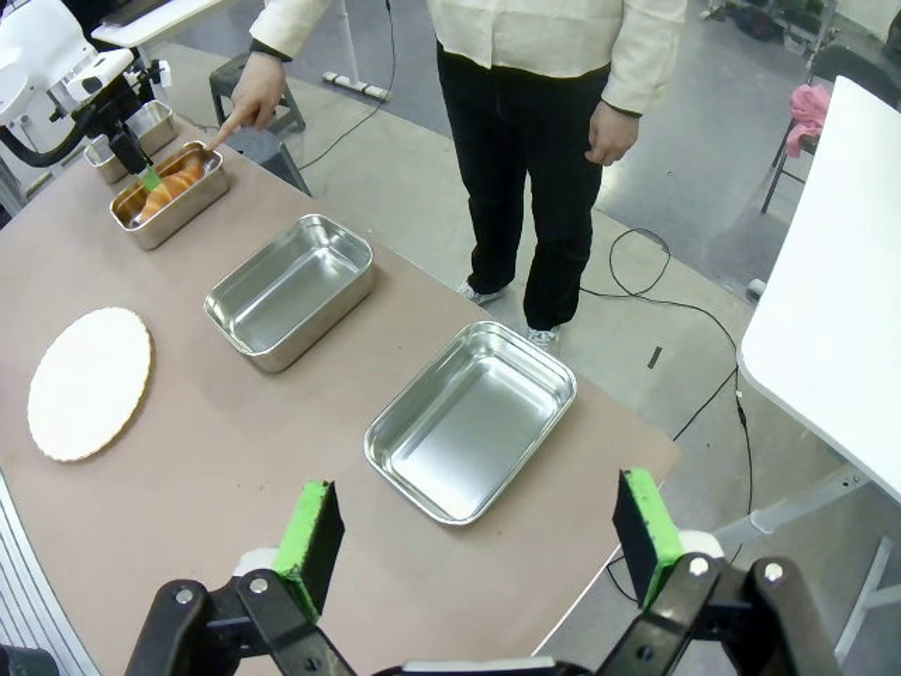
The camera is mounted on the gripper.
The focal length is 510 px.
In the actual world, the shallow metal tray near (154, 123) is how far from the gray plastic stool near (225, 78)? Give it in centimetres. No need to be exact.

127 centimeters

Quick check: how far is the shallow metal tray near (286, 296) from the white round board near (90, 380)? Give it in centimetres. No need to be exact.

29 centimeters

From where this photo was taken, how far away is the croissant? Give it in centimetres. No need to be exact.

67 centimeters

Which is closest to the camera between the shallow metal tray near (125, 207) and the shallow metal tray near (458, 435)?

the shallow metal tray near (458, 435)

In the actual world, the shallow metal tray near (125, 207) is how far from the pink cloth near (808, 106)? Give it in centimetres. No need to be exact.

225 centimeters

